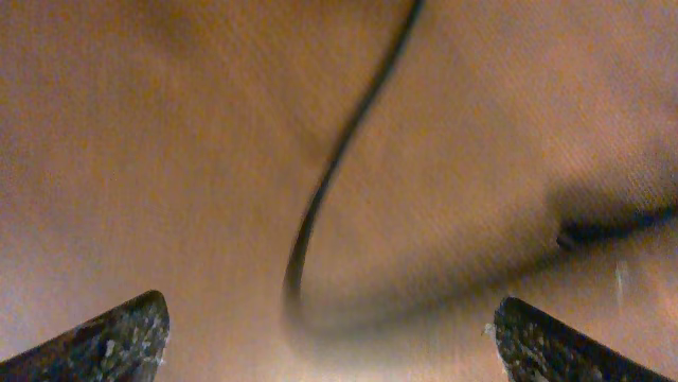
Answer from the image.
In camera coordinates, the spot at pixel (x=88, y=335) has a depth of 6.7 cm.
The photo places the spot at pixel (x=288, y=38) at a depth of 17.6 cm.
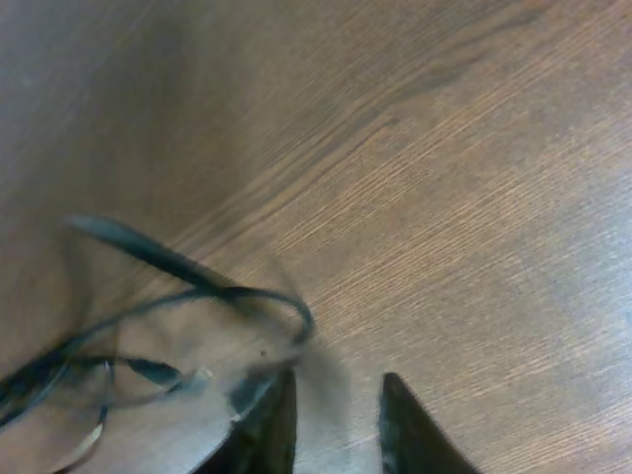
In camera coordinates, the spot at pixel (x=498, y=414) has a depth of 27.8 cm.
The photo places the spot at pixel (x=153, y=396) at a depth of 39.1 cm.
